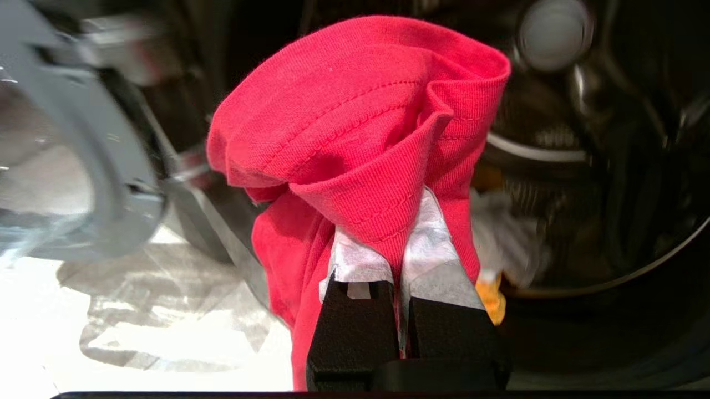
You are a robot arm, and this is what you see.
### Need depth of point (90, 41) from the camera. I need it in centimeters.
I'd say 25.5 centimeters.

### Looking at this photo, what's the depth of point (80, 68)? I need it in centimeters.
26.5 centimeters, roughly.

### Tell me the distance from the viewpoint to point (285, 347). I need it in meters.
About 0.756 meters.

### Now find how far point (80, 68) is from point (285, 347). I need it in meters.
That's roughly 0.643 meters.

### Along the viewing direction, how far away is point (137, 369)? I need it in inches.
28.2 inches.

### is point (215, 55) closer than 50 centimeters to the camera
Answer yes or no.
Yes.

